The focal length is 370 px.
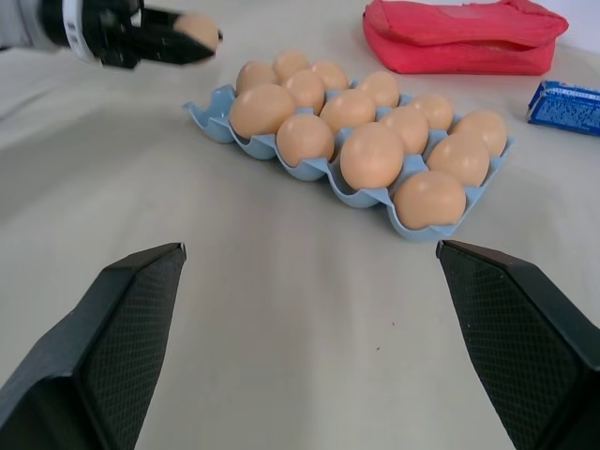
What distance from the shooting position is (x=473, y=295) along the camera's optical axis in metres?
0.084

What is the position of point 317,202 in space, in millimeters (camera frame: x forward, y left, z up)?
(280, -18, 16)

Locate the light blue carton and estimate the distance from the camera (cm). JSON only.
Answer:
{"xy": [202, 112], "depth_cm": 32.9}

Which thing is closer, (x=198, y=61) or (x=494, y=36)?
(x=198, y=61)

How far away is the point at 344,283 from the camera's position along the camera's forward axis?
0.224m

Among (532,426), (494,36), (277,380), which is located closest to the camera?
(532,426)

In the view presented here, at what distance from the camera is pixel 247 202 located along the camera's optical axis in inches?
10.80

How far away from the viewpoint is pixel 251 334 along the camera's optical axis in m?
0.196

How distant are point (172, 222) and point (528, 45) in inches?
18.43

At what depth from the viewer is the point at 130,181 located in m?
0.285

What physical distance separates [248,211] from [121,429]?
0.208m

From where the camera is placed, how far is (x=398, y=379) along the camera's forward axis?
181mm

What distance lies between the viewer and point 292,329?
0.199m

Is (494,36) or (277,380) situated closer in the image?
(277,380)

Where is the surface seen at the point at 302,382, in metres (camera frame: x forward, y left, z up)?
(0.178, -0.004, -0.077)

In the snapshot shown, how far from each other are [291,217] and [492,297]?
7.70 inches

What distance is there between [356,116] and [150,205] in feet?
0.558

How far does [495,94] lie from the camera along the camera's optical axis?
0.451 metres
